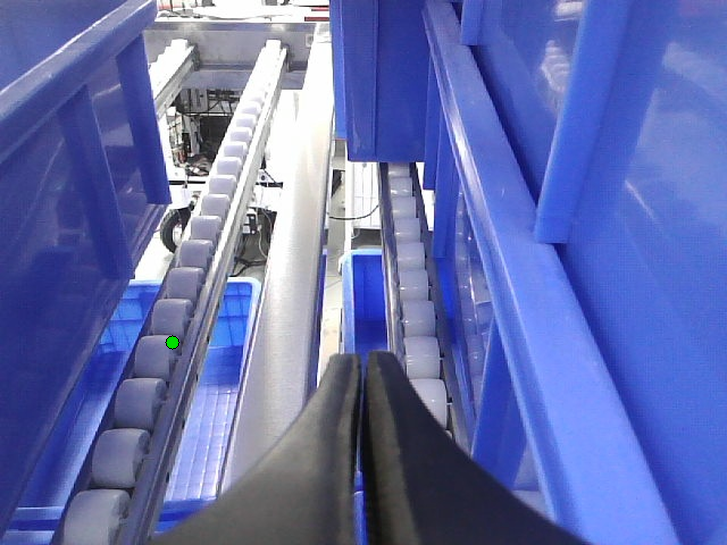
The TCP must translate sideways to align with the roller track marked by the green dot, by 121 mm to the left.
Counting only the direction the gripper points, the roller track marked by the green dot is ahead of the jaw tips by 219 mm.
